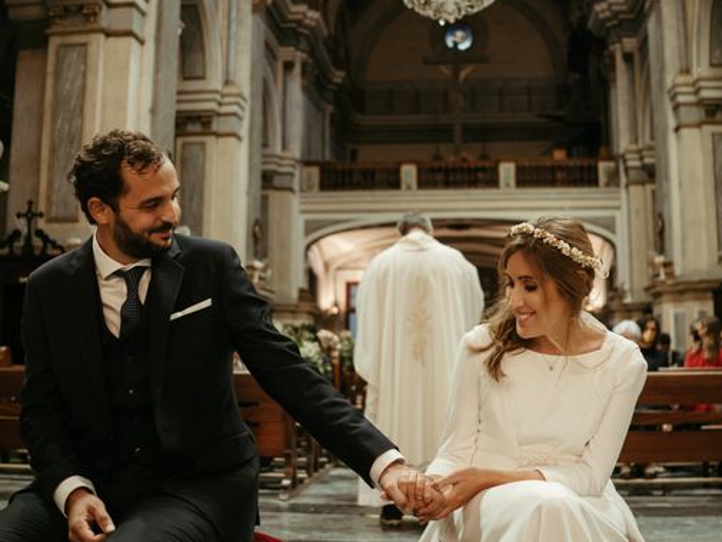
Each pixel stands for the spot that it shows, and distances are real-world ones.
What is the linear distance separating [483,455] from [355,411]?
0.45 m

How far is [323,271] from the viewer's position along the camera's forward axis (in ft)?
83.9

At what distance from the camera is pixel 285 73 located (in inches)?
836

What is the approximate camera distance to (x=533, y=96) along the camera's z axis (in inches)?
1214

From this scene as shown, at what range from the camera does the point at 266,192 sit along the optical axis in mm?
20687

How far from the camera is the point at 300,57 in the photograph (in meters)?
21.4

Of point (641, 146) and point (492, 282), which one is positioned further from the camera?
point (492, 282)

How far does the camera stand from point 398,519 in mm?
5314

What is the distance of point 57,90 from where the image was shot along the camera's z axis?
34.3 ft

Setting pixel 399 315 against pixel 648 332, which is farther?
pixel 648 332

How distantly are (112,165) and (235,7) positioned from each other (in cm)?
1497

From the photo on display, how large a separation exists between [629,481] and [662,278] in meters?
9.27

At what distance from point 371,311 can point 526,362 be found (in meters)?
3.50

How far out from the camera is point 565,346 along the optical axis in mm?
2545

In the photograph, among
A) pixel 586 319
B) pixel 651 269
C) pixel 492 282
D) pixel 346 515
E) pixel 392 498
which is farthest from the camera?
pixel 492 282

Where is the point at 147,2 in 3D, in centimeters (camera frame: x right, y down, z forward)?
(-270, -341, 1093)

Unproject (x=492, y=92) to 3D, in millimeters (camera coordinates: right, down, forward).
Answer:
(4654, -6332, 30915)

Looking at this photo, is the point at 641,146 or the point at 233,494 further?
the point at 641,146

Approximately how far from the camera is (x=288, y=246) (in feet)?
67.9

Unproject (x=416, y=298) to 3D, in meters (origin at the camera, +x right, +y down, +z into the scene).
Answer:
(0.38, 0.19, 5.99)

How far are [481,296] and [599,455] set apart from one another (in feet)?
12.4

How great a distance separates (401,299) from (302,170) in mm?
15961

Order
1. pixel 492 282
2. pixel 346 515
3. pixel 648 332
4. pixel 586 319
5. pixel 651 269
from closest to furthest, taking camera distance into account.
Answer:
1. pixel 586 319
2. pixel 346 515
3. pixel 648 332
4. pixel 651 269
5. pixel 492 282
